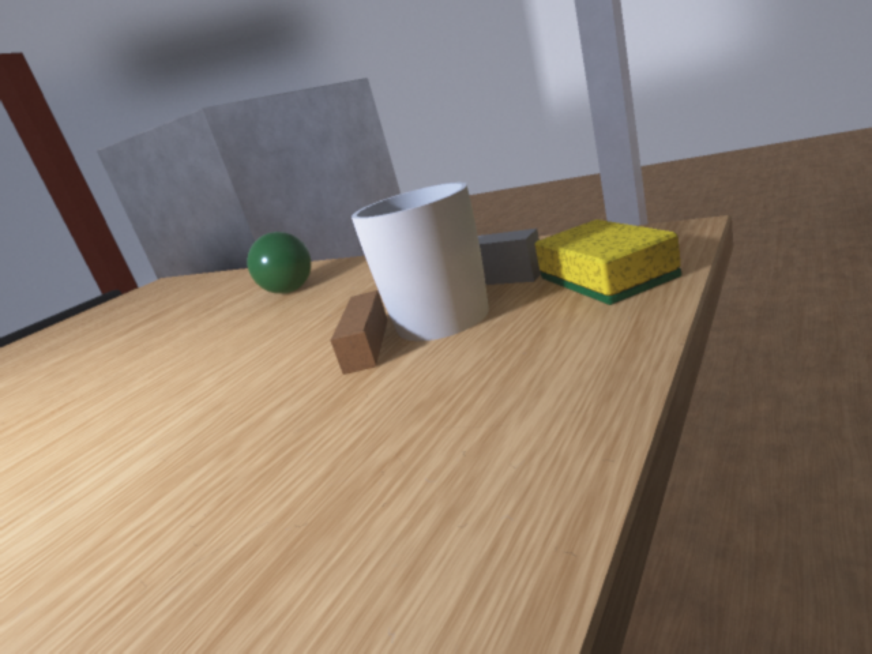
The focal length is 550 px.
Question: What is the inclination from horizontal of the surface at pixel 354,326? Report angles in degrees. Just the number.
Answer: 1

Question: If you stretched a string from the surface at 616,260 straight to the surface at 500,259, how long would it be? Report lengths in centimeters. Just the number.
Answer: 11.1

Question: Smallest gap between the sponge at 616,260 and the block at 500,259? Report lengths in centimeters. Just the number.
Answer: 0.4

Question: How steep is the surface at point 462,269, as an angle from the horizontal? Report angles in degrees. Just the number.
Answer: 86

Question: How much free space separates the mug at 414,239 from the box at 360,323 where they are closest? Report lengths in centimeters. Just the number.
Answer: 0.7

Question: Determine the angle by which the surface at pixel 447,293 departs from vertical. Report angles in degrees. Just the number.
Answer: 5

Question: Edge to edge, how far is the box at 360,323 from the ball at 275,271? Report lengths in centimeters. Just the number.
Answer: 16.6

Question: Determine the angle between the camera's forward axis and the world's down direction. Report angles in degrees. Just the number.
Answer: 69

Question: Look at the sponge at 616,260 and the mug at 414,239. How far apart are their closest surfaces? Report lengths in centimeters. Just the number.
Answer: 4.9

